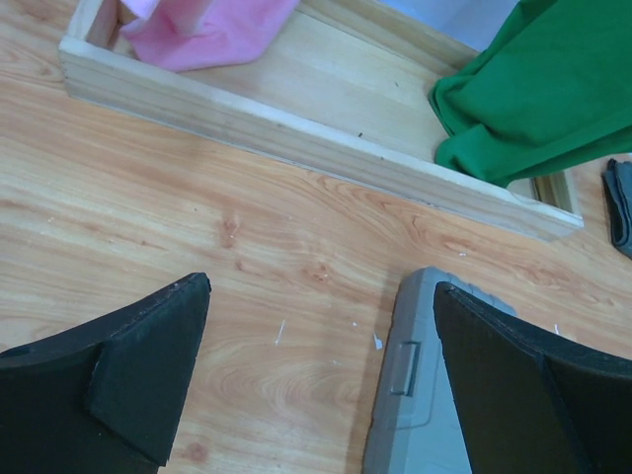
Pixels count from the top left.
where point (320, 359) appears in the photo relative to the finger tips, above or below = Below.
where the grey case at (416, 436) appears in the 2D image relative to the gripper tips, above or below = Below.
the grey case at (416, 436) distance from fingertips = 8 inches.
